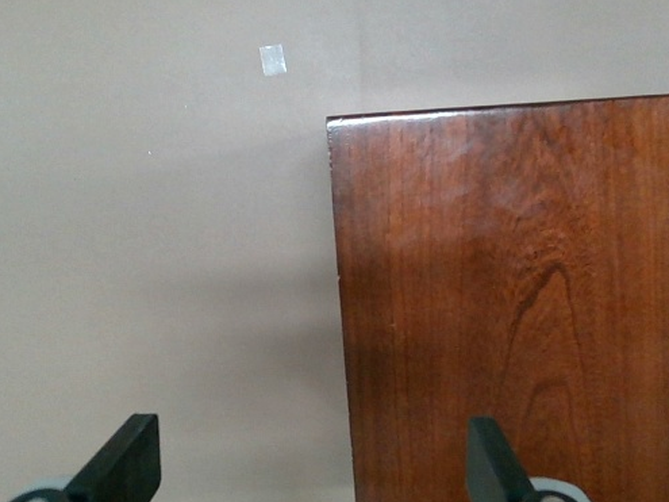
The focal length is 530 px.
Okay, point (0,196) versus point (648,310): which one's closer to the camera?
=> point (648,310)
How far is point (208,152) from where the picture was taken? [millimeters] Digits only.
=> 565
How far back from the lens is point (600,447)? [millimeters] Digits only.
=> 398
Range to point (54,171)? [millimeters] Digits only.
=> 570
